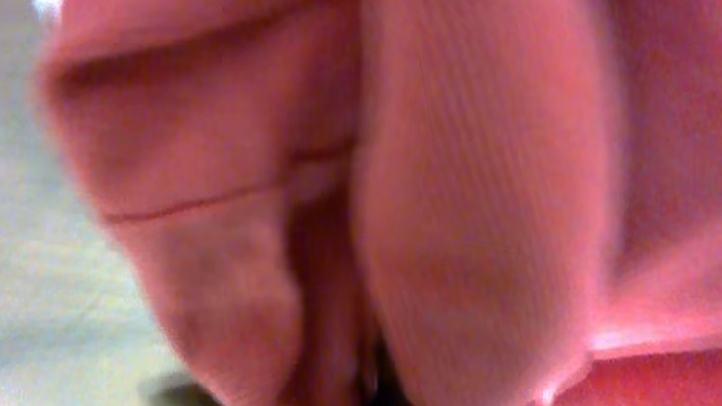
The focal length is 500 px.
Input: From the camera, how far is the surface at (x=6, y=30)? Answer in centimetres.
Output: The surface at (x=6, y=30) appears at a camera distance of 6.8 cm.
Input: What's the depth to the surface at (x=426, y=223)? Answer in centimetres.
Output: In camera coordinates, the surface at (x=426, y=223) has a depth of 7.7 cm.
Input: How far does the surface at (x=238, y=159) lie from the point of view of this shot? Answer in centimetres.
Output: From the viewpoint of this photo, the surface at (x=238, y=159) is 7.7 cm away.
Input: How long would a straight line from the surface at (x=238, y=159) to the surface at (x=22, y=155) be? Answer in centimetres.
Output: As the crow flies, the surface at (x=238, y=159) to the surface at (x=22, y=155) is 3.6 cm.
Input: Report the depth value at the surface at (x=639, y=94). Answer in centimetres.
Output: The distance from the camera to the surface at (x=639, y=94) is 7.3 cm.
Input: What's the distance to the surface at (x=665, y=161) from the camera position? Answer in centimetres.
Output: Measured from the camera, the surface at (x=665, y=161) is 7.5 cm away.
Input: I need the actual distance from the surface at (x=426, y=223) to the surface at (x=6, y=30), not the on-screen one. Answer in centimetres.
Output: The vector from the surface at (x=426, y=223) to the surface at (x=6, y=30) has a length of 6.7 cm.
